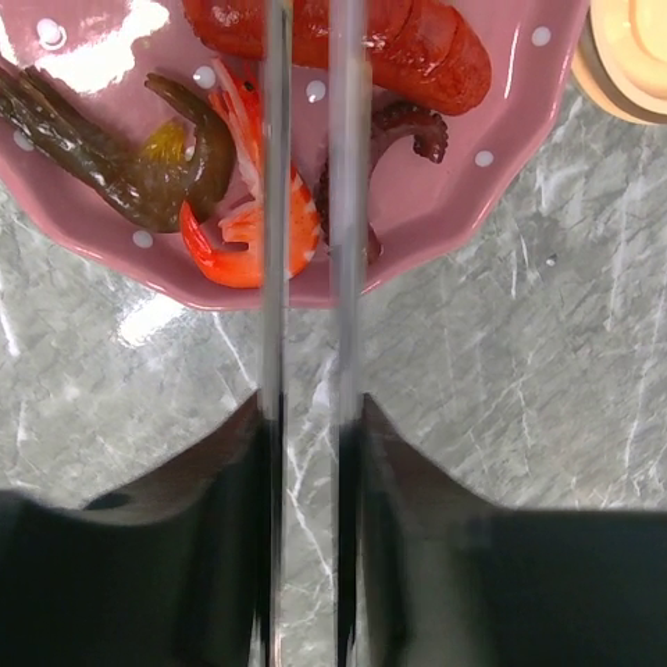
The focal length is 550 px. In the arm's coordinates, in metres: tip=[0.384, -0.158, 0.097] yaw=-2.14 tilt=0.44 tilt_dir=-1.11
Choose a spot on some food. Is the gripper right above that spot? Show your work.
Food: at (259, 228)
Going straight down, the gripper lands at: (276, 281)
Error right in the picture ≈ -0.008 m
Error up in the picture ≈ 0.031 m
Picture right, in the arm's axes = (cos(yaw), sin(yaw)) = (cos(-2.14), sin(-2.14)) = (-0.539, -0.842)
Picture up, in the arm's axes = (-sin(yaw), cos(yaw)) = (0.842, -0.539)
Move = error right · picture right + error up · picture up = -0.008 · (-0.539, -0.842) + 0.031 · (0.842, -0.539) = (0.030, -0.010) m
New position = tip + move = (0.384, -0.158) + (0.030, -0.010) = (0.414, -0.168) m
Length of the move = √(0.030² + (-0.010)²) = 0.032 m
Lined up (within 0.02 m)? 0.032 ≥ 0.02, so no
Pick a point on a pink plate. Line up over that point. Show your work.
Pink plate: at (507, 131)
Going straight down, the gripper lands at: (276, 281)
Error right in the picture ≈ 0.082 m
Error up in the picture ≈ 0.059 m
Picture right, in the arm's axes = (cos(yaw), sin(yaw)) = (cos(-2.14), sin(-2.14)) = (-0.539, -0.842)
Picture up, in the arm's axes = (-sin(yaw), cos(yaw)) = (0.842, -0.539)
Move = error right · picture right + error up · picture up = 0.082 · (-0.539, -0.842) + 0.059 · (0.842, -0.539) = (0.005, -0.101) m
New position = tip + move = (0.384, -0.158) + (0.005, -0.101) = (0.389, -0.259) m
Length of the move = √(0.005² + (-0.101)²) = 0.101 m
Lined up before the move (within 0.02 m)? 0.101 ≥ 0.02, so no
